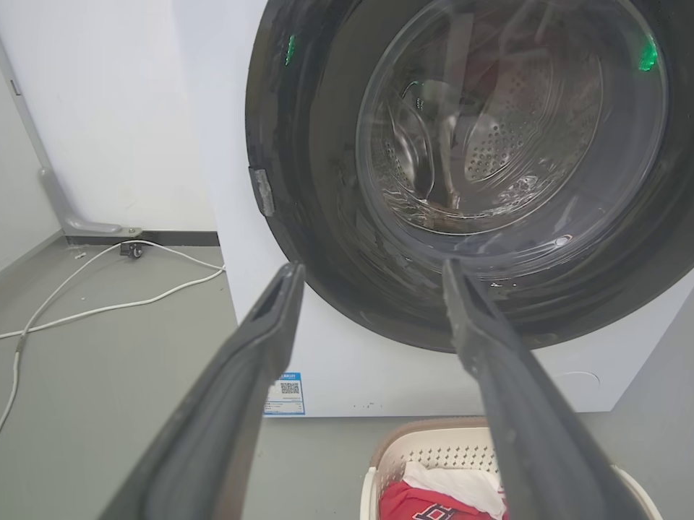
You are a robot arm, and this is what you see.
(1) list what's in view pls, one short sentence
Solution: A white front-load washing machine with a dark round door, a laundry basket with red and white fabric in it, a white cable on a grey floor, and two gripper fingers.
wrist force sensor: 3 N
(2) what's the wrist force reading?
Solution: 3 N
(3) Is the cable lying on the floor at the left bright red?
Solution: No, the cable on the floor at the left is white.
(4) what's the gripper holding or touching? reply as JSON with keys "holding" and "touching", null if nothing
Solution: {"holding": null, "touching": null}
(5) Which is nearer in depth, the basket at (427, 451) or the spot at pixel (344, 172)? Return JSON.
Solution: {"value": "spot at pixel (344, 172)"}
